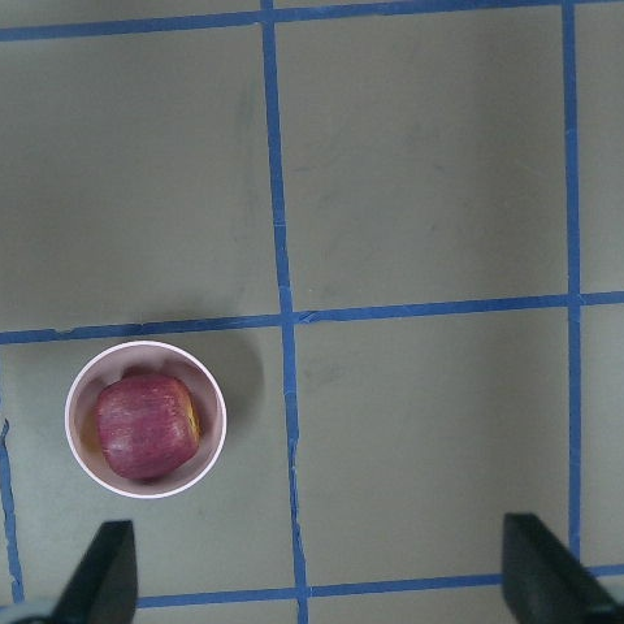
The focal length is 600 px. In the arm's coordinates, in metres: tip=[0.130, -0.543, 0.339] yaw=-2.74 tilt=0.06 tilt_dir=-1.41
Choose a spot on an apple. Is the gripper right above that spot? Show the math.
Apple: pixel (147, 421)
Going straight down, the gripper lands at: (283, 366)
Offset right in the picture ≈ -0.101 m
Offset up in the picture ≈ -0.030 m
Picture right, in the arm's axes = (cos(yaw), sin(yaw)) = (cos(-2.74), sin(-2.74)) = (-0.920, -0.391)
Picture up, in the arm's axes = (-sin(yaw), cos(yaw)) = (0.391, -0.920)
Move = offset right * picture right + offset up * picture up = -0.101 * (-0.920, -0.391) + (-0.030) * (0.391, -0.920) = (0.081, 0.067) m
New position = tip + move = (0.130, -0.543) + (0.081, 0.067) = (0.211, -0.476) m
Distance to move = sqrt(0.081^2 + 0.067^2) = 0.105 m
Lined up (within 0.02 m)? 0.105 >= 0.02, so no
